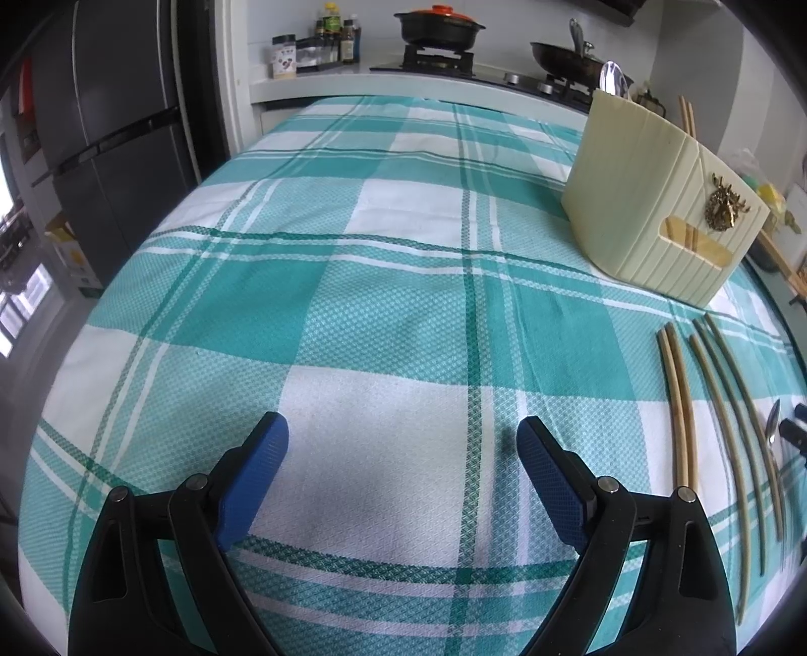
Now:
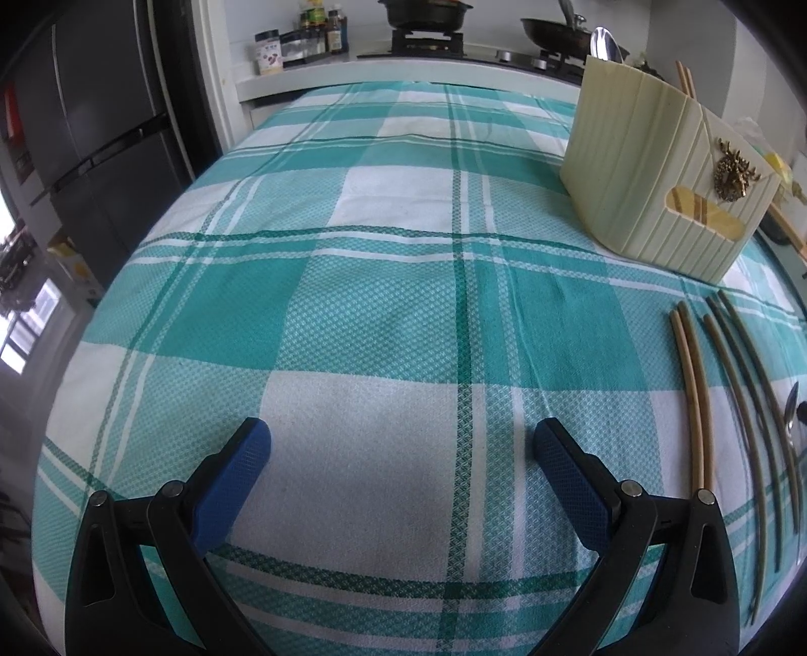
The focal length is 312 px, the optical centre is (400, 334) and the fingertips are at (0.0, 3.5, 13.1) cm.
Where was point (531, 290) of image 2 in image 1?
[534, 306]
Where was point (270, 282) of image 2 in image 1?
[291, 282]
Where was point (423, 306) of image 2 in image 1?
[436, 314]
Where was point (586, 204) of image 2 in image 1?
[585, 229]
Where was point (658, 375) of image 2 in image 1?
[645, 388]
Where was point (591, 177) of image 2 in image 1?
[591, 205]
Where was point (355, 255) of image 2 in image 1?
[372, 262]
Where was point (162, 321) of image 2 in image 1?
[177, 311]
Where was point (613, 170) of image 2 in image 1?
[612, 200]
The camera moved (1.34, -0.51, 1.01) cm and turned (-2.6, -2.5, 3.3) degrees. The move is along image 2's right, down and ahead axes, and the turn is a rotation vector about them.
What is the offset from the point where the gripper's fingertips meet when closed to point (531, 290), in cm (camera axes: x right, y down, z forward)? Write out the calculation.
In image 1: (534, 306)
Lens distortion: small
With the camera's turn undone = (534, 306) rotated by (2.6, 2.5, -3.3) degrees = (549, 283)
Parallax in x = 549 - 531 = 18 px
Pixels from centre = 549 - 400 = 149 px
Depth = (focal length * move right - pixels from centre * move ahead) / parallax = (312 * 1.34 - 149 * 1.01) / 18 = (418.08 - 150.49) / 18 = 267.59 / 18 = 14.9 cm
Right of the camera: about 6.7 cm
Down from the camera: about -2.2 cm
From the fingertips = (right, down, depth) - fingertips = (6.7, -2.2, 14.9) - (0.0, 3.5, 13.1) = (6.7, -5.7, 1.8) cm
Between the fingers? no
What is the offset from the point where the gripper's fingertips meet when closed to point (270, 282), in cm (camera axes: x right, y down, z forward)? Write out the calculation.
In image 1: (291, 282)
Lens distortion: too large to triangulate
Depth by eye: about 15.3 cm
Right of the camera: about -6.9 cm
Down from the camera: about -2.7 cm
From the fingertips = (right, down, depth) - fingertips = (-6.9, -2.7, 15.3) - (0.0, 3.5, 13.1) = (-6.9, -6.2, 2.2) cm
Between the fingers? no
